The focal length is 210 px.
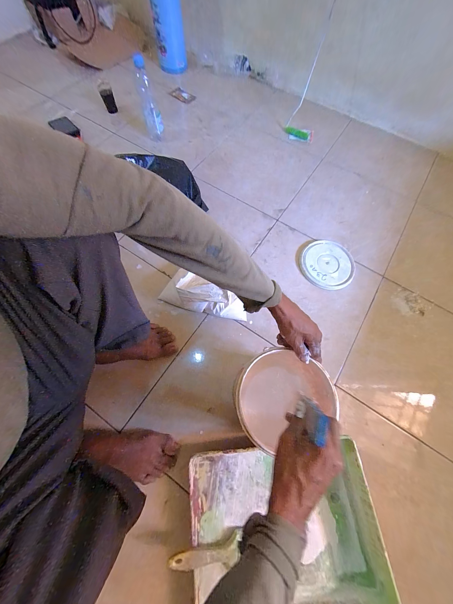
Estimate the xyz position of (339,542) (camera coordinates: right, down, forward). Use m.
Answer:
(0.239, 0.511, 0.443)

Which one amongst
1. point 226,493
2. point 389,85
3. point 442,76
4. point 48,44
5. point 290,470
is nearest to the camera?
point 290,470

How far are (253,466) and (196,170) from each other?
39.04 inches

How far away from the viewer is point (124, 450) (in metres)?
0.472

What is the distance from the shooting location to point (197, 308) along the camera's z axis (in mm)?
596

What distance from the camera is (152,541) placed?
0.430 metres

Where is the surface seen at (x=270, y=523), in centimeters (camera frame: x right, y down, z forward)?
(4.5, 23.0, 21.7)

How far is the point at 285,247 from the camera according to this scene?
2.314ft

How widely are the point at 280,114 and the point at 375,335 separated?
1.070 m

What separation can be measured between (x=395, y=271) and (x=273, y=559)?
795mm

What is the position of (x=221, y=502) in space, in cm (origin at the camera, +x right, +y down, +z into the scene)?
(-1.1, 42.0, 43.7)

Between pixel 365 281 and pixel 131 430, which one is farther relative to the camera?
pixel 365 281

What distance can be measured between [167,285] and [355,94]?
4.087 ft

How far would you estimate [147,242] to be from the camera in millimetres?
257

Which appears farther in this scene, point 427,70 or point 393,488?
point 427,70

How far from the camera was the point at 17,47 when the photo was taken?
1.200 m

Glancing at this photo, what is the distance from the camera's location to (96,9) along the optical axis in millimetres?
1206

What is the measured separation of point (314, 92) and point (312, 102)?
0.122 feet

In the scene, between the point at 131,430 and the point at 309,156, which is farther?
the point at 309,156

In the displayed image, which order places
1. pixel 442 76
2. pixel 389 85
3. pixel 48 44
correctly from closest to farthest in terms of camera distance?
pixel 442 76 < pixel 389 85 < pixel 48 44

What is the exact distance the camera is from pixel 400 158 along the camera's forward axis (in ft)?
2.960

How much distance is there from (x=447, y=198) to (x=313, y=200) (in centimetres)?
57.9

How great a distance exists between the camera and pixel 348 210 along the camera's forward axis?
79.8 cm
